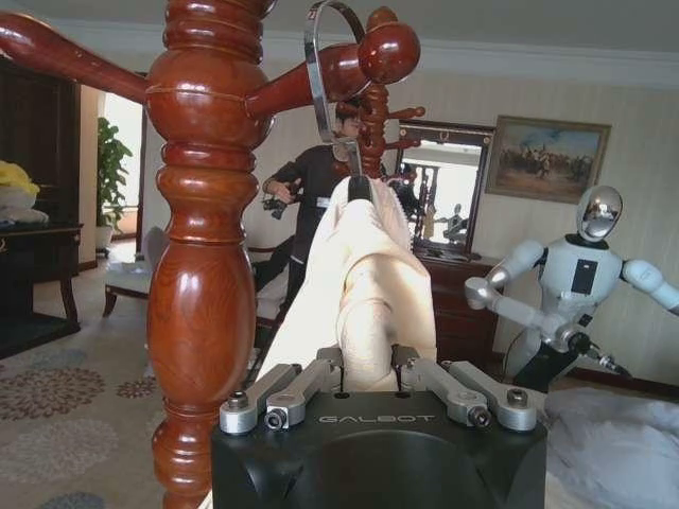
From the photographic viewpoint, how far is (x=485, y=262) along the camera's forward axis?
312.7 centimetres

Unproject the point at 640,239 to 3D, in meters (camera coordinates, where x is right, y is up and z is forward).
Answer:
(2.299, 0.163, 3.194)

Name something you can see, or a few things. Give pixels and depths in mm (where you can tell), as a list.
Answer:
- sweatshirt (371,276)
- reddish-brown coat stand (203,266): 298 mm
- clothes hanger (361,190)

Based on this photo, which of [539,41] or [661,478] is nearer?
[661,478]

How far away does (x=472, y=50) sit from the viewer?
3254 millimetres

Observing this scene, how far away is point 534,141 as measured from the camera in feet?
10.610

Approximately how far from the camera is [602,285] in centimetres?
168.7

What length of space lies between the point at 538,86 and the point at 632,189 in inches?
41.94

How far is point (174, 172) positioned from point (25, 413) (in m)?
2.466

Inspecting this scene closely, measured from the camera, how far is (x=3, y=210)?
2498 mm

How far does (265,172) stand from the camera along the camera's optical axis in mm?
3752

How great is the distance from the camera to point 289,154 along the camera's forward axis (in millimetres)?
3685

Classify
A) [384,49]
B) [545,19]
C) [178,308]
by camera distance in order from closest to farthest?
[384,49], [178,308], [545,19]

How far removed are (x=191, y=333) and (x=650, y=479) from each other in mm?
1344

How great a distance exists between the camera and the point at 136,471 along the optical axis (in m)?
1.790

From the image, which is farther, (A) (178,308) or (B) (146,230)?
(B) (146,230)

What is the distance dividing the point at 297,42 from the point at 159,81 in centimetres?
365.1

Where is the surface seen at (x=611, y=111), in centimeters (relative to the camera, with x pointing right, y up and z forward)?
(202.6, 111.7, 311.3)
